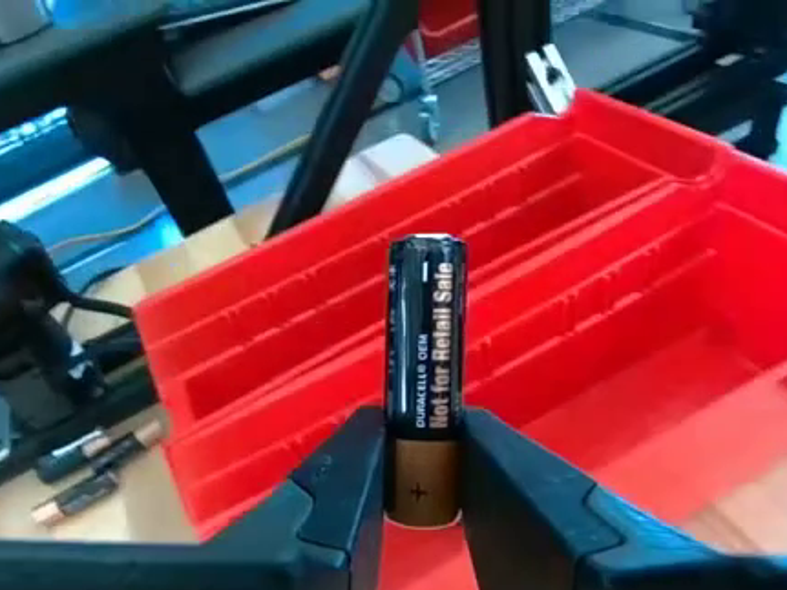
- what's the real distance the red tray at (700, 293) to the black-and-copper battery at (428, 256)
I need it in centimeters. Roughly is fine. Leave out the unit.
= 27
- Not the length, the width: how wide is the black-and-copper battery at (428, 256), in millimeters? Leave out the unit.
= 12
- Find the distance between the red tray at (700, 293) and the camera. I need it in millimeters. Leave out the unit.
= 305
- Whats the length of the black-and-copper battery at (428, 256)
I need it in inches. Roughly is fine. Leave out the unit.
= 2
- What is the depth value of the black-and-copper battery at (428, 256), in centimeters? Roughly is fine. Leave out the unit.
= 10
